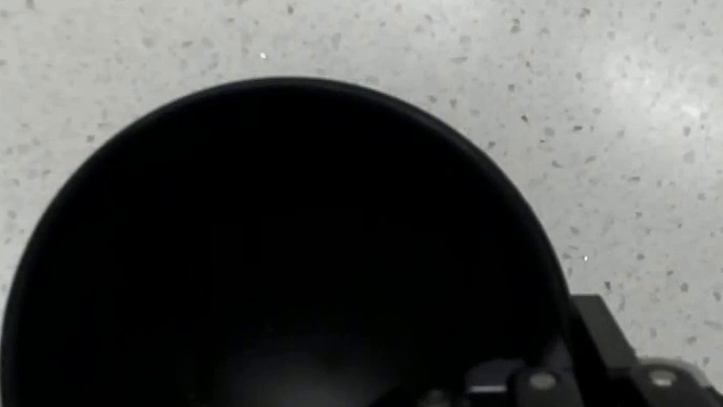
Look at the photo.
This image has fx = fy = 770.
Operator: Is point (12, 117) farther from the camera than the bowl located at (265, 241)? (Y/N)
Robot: Y.
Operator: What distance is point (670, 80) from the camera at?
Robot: Roughly 22.1 centimeters.
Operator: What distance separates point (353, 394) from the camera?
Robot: Roughly 20.3 centimeters.
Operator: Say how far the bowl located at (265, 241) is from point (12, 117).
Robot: Roughly 8.8 centimeters.
